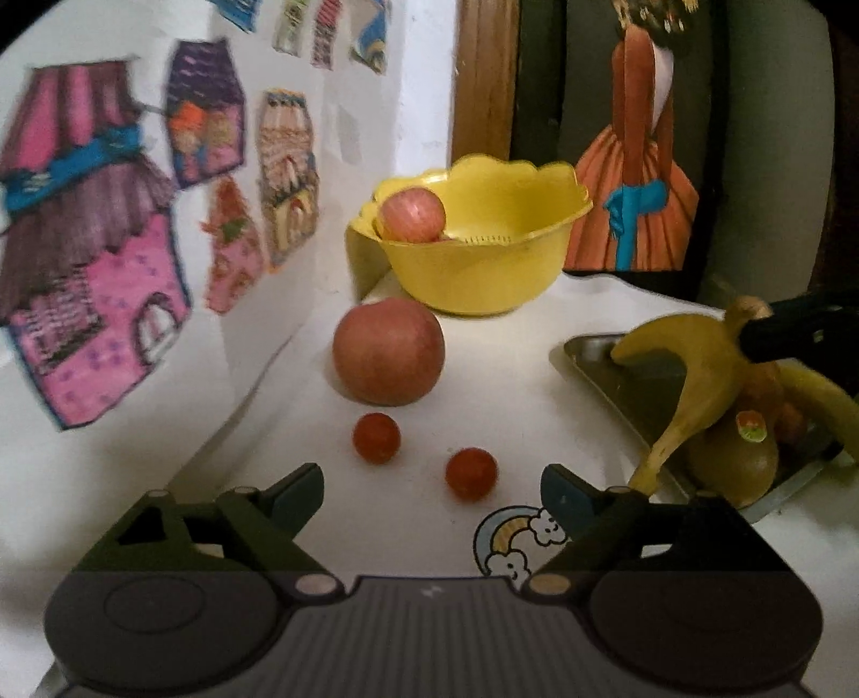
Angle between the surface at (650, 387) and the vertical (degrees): 88 deg
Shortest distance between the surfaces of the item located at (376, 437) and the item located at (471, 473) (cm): 3 cm
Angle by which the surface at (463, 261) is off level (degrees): 60 deg
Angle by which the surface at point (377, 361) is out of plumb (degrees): 18 deg
